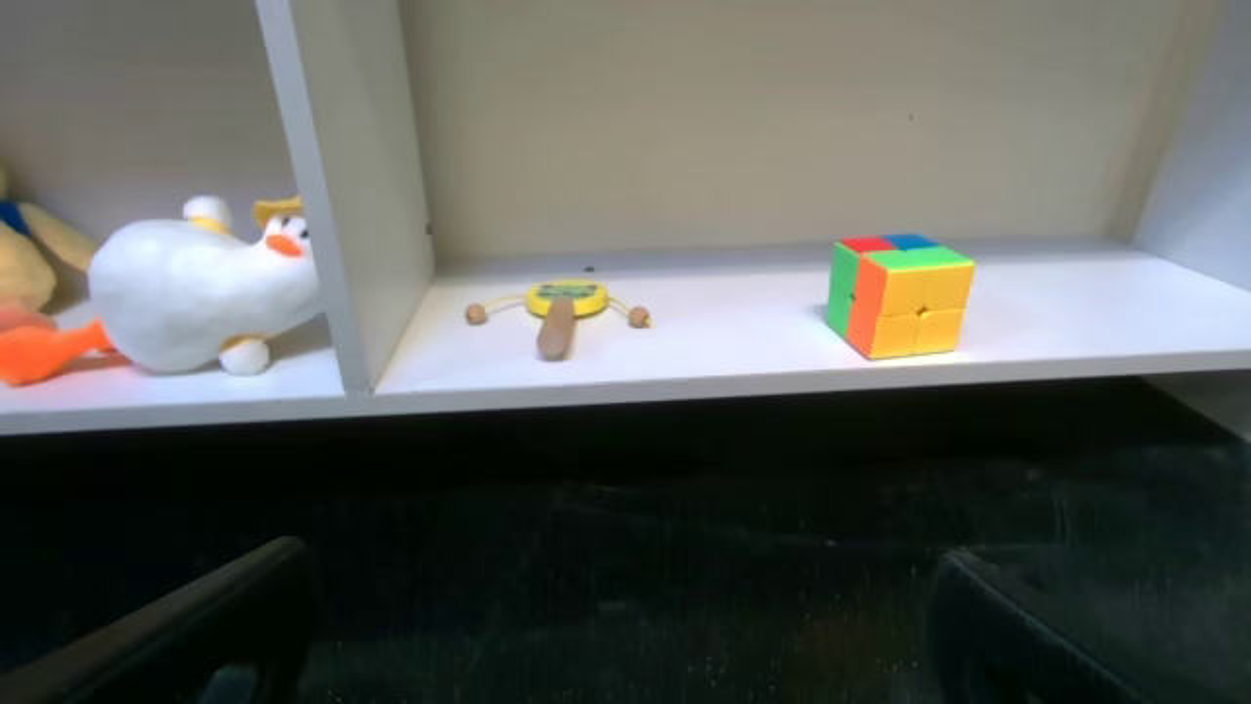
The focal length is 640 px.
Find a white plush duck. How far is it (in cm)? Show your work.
Location: (206, 292)
Opposite edges: (155, 221), (160, 370)
Size in the image = sqrt((160 - 155)^2 + (370 - 221)^2) = 149 px
Physical size: about 7.4 cm
Distance from the camera = focal length * physical size / size in the image = 640 * 7.4 / 149 = 31.8 cm
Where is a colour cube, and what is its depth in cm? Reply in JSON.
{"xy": [900, 294], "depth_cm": 31.0}
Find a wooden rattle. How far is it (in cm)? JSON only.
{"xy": [558, 315], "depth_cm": 36.6}
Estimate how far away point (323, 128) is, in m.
0.264
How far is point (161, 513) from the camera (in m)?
0.370
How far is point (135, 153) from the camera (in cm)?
40.1
